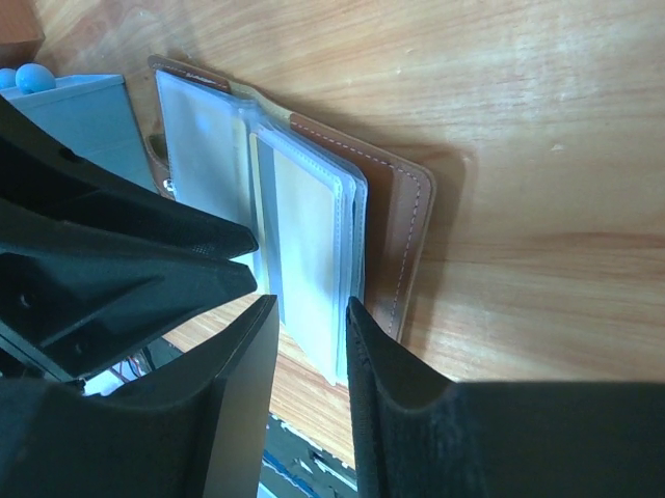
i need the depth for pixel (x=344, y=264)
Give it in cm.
14.7 cm.

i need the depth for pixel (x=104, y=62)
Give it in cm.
25.8 cm.

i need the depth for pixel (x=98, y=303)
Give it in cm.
16.4 cm.

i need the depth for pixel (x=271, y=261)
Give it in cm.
19.0 cm.

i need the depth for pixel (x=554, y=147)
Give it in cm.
10.2 cm.

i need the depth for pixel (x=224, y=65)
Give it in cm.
17.7 cm.

